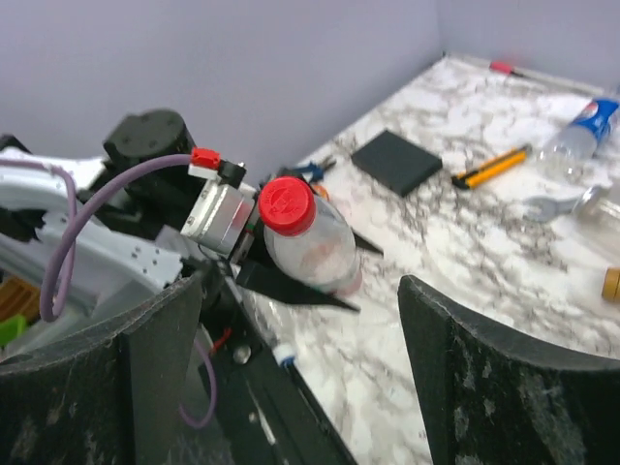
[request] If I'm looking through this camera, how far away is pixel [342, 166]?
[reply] Depth: 811 mm.
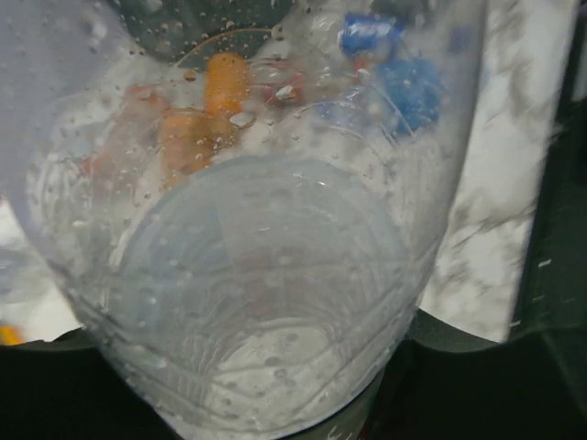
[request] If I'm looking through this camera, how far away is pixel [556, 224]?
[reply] Depth: 345 mm.
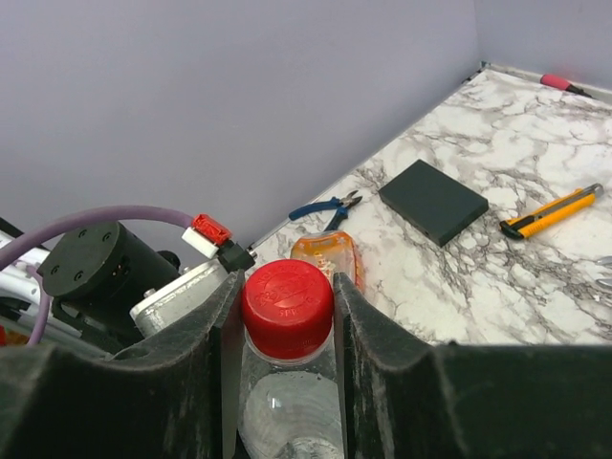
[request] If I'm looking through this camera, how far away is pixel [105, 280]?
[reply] Depth: 208 mm.
